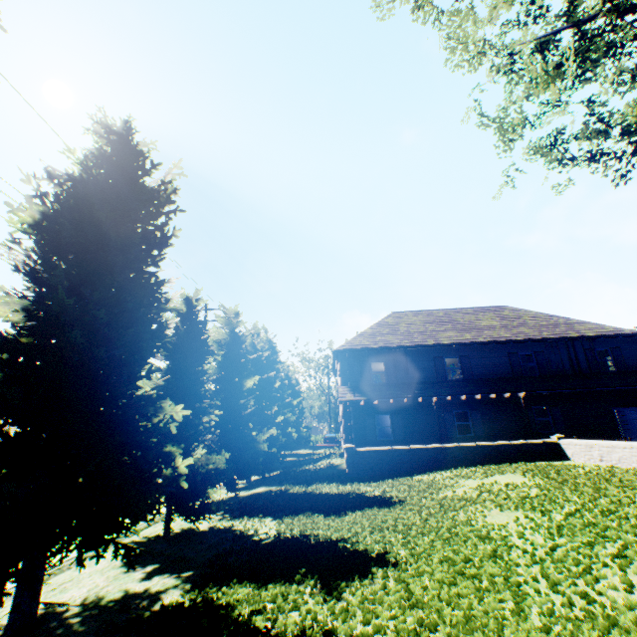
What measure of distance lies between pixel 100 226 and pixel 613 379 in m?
27.4

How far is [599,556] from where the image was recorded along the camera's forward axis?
4.77 m

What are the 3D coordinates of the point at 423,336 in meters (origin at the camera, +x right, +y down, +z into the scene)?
(7.57, 1.33, 22.97)

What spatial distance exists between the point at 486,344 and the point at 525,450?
8269 millimetres

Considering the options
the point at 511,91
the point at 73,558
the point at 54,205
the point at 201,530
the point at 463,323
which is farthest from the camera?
the point at 463,323

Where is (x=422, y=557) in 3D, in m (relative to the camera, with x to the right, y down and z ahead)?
(1.89, 4.36, 5.80)

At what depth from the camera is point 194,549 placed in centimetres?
960

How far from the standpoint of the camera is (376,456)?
1529 cm

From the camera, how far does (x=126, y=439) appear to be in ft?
21.3

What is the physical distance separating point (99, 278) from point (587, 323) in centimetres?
2941

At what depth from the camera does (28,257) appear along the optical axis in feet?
24.9

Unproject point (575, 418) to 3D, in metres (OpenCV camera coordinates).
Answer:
(16.21, 6.30, 20.06)

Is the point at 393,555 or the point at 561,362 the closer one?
the point at 393,555

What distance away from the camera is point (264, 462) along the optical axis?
2242cm

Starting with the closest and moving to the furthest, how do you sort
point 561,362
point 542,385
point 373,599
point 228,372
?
1. point 373,599
2. point 228,372
3. point 542,385
4. point 561,362

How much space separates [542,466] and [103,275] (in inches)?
649

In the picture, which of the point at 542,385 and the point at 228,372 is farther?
the point at 542,385

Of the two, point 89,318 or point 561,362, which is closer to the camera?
point 89,318

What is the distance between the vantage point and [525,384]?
20156 mm

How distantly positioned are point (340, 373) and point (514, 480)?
39.3ft

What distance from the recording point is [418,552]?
19.5ft

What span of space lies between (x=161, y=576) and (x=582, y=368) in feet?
82.8

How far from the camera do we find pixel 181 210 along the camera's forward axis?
8.71 metres
